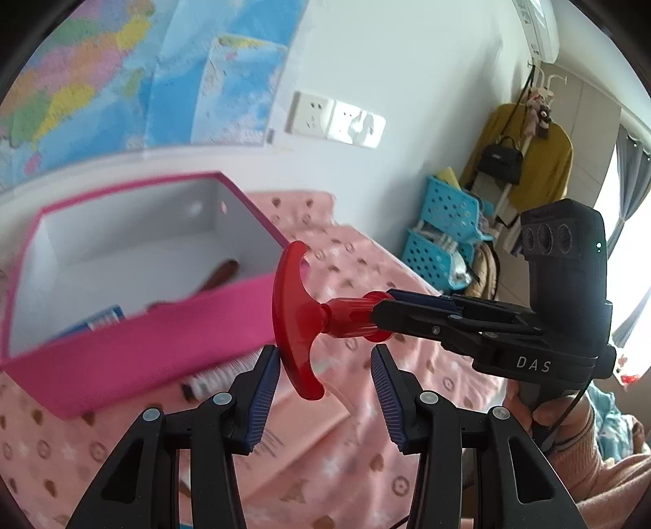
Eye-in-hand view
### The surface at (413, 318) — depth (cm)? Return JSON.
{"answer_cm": 13.2}

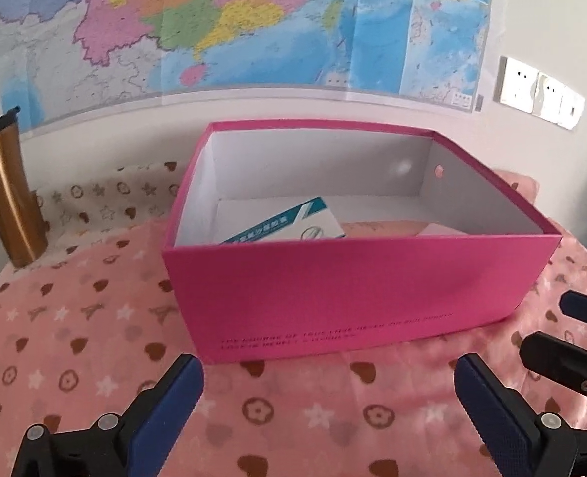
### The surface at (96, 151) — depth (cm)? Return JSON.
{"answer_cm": 36.8}

